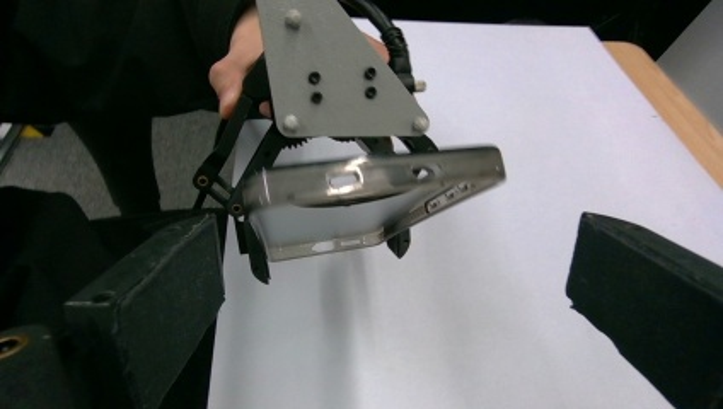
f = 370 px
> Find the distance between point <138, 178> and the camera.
about 19.7 in
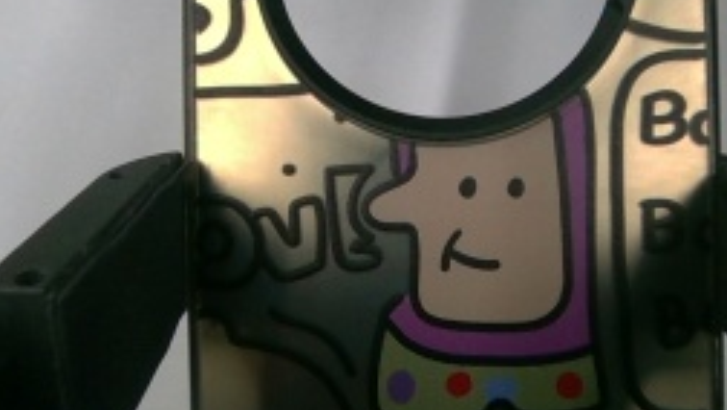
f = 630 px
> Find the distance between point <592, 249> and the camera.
about 3.3 in
